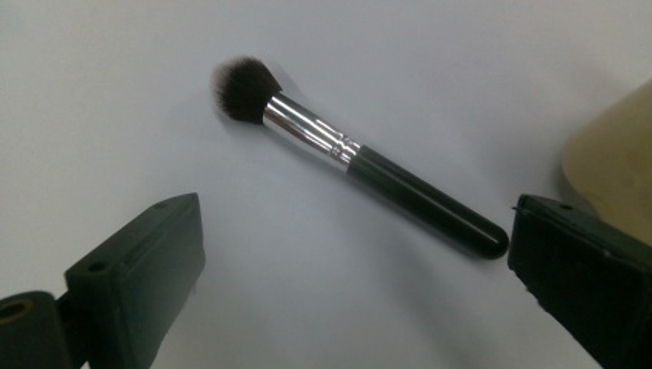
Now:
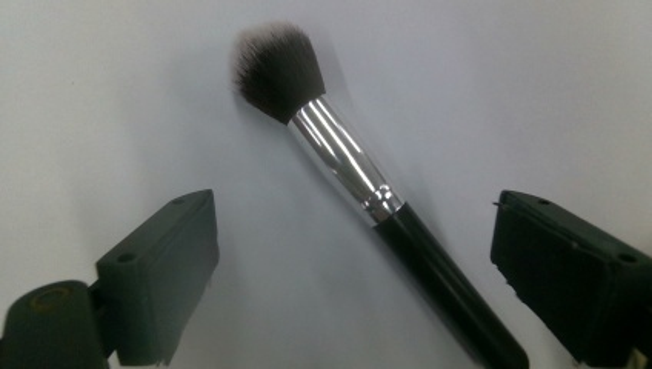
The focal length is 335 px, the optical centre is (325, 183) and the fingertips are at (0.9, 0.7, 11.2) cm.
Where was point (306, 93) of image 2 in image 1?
[268, 91]
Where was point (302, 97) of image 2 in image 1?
[266, 95]
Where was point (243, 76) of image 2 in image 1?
[222, 93]
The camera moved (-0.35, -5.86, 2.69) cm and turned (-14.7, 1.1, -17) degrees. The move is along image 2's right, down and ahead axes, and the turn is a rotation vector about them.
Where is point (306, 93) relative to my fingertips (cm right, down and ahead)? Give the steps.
In image 1: (268, 91)
Lens distortion: small
Corrected for the turn = (268, 91) rotated by (14.7, -1.1, 17) degrees = (301, -26)
Shift in y = -26 - 93 = -119 px
Pixels from centre = -26 - 183 = -209 px
Depth = (focal length × move down - pixels from centre × move ahead) / shift = (335 × (-5.86) - (-209) × 2.69) / (-119) = (-1963.1 - (-562.21)) / (-119) = -1400.89 / (-119) = 11.8 cm
Right of the camera = (x - centre x) × depth / focal length = (306 - 325) × 11.8 / 335 = -0.7 cm
Down from the camera = (y - centre y) × depth / focal length = (93 - 183) × 11.8 / 335 = -3.2 cm
Offset = (right, down, depth) - fingertips = (-0.7, -3.2, 11.8) - (0.9, 0.7, 11.2) = (-1.6, -3.9, 0.6) cm
Between the fingers? no
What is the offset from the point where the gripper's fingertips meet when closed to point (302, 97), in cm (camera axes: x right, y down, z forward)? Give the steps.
In image 1: (266, 95)
Lens distortion: small
Corrected for the turn = (266, 95) rotated by (14.7, -1.1, 17) degrees = (298, -22)
Shift in y = -22 - 97 = -119 px
Pixels from centre = -22 - 183 = -205 px
Depth = (focal length × move down - pixels from centre × move ahead) / shift = (335 × (-5.86) - (-205) × 2.69) / (-119) = (-1963.1 - (-551.45)) / (-119) = -1411.65 / (-119) = 11.9 cm
Right of the camera = (x - centre x) × depth / focal length = (302 - 325) × 11.9 / 335 = -0.8 cm
Down from the camera = (y - centre y) × depth / focal length = (97 - 183) × 11.9 / 335 = -3.1 cm
Offset = (right, down, depth) - fingertips = (-0.8, -3.1, 11.9) - (0.9, 0.7, 11.2) = (-1.7, -3.8, 0.7) cm
Between the fingers? no
